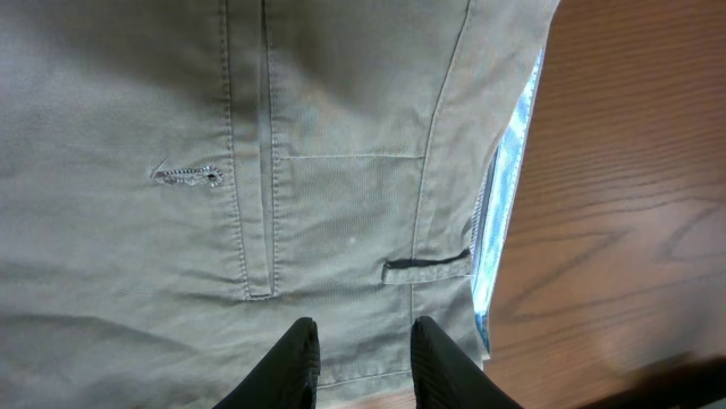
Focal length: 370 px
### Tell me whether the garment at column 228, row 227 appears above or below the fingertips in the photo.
above

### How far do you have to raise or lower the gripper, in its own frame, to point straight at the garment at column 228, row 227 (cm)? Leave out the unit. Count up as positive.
-2.3

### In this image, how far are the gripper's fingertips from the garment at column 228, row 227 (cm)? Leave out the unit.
12.2

